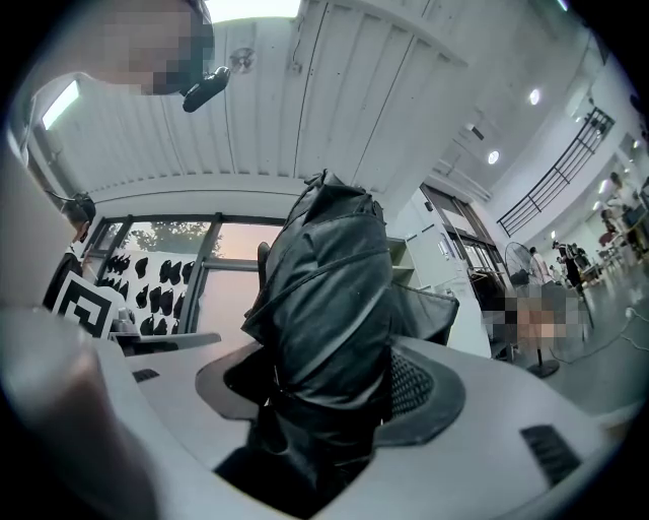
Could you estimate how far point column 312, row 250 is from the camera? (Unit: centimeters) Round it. Roughly 9 cm.
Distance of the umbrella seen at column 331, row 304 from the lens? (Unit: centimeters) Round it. Roughly 8 cm.
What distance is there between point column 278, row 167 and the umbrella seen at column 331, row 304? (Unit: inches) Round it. Around 77 in.
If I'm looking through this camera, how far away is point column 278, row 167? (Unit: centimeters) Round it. About 159 cm from the camera.
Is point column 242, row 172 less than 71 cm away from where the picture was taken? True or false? False.
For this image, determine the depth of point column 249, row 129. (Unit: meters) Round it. 1.17 m.
